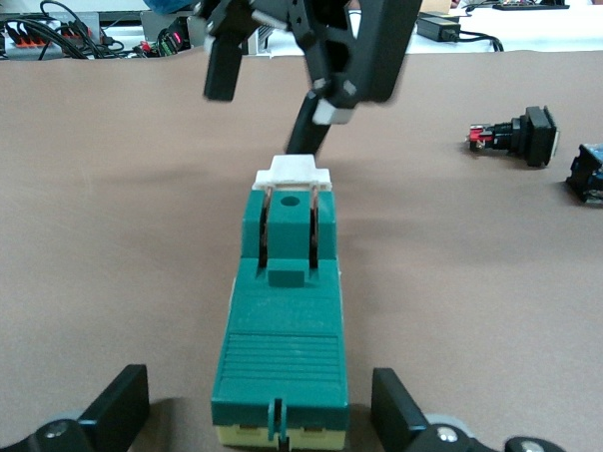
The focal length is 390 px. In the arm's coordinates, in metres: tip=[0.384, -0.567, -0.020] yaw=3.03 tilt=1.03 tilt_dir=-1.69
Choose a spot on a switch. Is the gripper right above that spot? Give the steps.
Switch: pixel (289, 299)
Spot straight below the gripper: (262, 389)
Error right in the picture ≈ 0.012 m
Error up in the picture ≈ 0.012 m
Picture right, in the arm's axes = (cos(yaw), sin(yaw)) = (cos(3.03), sin(3.03)) = (-0.994, 0.111)
Picture up, in the arm's axes = (-sin(yaw), cos(yaw)) = (-0.111, -0.994)
Move = error right · picture right + error up · picture up = 0.012 · (-0.994, 0.111) + 0.012 · (-0.111, -0.994) = (-0.013, -0.011) m
Goal = tip + move = (0.384, -0.567) + (-0.013, -0.011) = (0.371, -0.578) m
Length of the move = √((-0.013)² + (-0.011)²) = 0.017 m
Lined up (within 0.02 m)? 0.017 < 0.02, so yes
